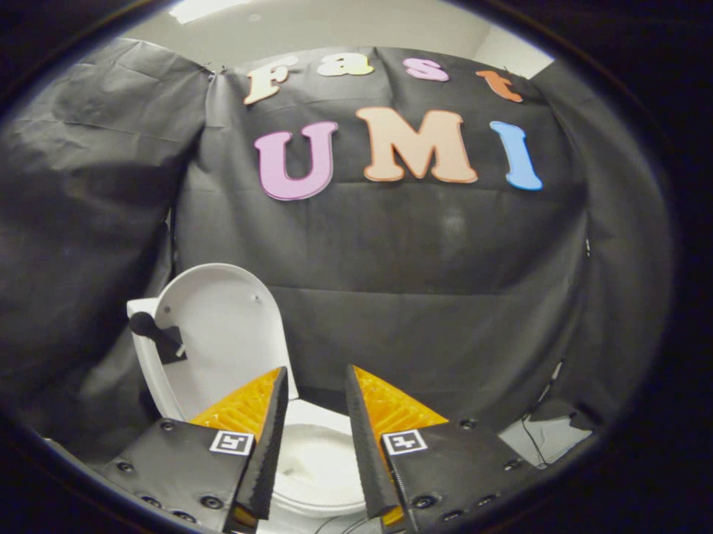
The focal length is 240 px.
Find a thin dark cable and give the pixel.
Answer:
[535, 444]

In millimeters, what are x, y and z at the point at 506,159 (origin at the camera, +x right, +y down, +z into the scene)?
(493, -390, 591)

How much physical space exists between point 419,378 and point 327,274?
47.4cm

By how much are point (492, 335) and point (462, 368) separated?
0.494 ft

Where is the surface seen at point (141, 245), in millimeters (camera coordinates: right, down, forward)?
(-695, -92, 565)

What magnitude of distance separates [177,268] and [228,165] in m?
0.491

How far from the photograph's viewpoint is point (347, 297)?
702 millimetres

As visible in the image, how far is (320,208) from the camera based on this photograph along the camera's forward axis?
0.706 meters

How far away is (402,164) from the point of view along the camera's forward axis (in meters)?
0.641

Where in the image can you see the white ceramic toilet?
(318, 468)

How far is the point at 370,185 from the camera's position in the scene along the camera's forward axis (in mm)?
672

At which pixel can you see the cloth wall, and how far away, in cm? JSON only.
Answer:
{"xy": [436, 297], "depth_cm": 66.6}

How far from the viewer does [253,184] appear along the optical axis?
2.425 ft

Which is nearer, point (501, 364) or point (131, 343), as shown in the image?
point (131, 343)

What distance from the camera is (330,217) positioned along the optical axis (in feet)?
2.306

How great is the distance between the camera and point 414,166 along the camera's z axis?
2.080 feet

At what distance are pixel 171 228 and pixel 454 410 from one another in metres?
1.288

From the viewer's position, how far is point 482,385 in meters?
0.642

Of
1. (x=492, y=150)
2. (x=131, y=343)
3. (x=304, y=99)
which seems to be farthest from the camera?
(x=304, y=99)

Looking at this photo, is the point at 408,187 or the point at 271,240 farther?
the point at 271,240

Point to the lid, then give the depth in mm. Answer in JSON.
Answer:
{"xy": [221, 326], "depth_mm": 462}
